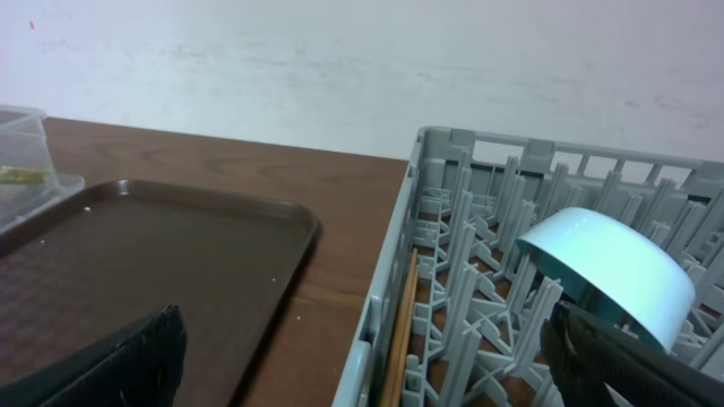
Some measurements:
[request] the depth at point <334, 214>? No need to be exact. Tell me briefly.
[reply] In this image, the depth of point <334, 214> is roughly 0.46 m.
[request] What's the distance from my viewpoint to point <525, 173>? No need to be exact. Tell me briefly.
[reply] Relative to the camera, point <525, 173> sits at a depth of 0.44 m.
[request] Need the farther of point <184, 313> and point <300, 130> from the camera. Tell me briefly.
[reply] Between point <300, 130> and point <184, 313>, the one that lies farther from the camera is point <300, 130>.
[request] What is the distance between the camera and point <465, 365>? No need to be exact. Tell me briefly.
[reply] Along the camera's viewing axis, point <465, 365> is 0.20 m out.
